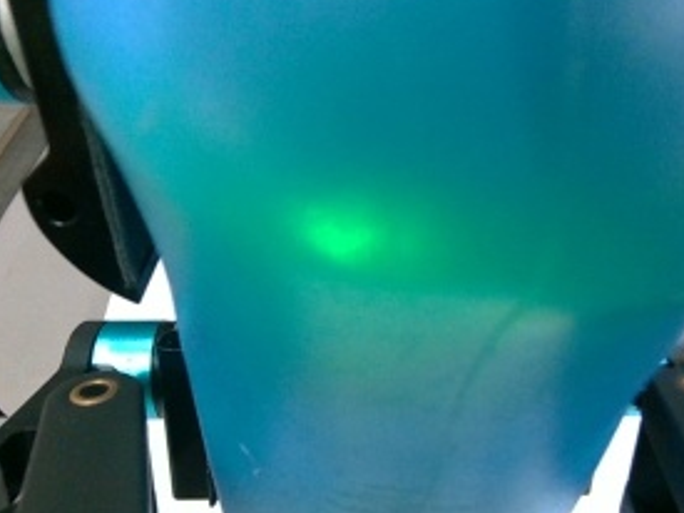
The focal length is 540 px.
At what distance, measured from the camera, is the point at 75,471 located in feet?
0.178

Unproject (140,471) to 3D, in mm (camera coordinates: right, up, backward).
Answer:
(-21, -23, -55)

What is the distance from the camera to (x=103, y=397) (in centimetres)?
6.6

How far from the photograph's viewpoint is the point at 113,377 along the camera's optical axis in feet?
0.226

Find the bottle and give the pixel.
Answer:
(401, 272)

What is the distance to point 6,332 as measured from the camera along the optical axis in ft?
3.744

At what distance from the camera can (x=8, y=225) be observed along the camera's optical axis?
1376 mm

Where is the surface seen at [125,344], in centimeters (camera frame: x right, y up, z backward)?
(-3.4, -1.4, -8.3)

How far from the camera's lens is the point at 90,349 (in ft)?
0.269

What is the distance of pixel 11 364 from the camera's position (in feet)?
3.561

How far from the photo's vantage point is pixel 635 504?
76 millimetres

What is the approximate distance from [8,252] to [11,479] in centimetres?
147.8
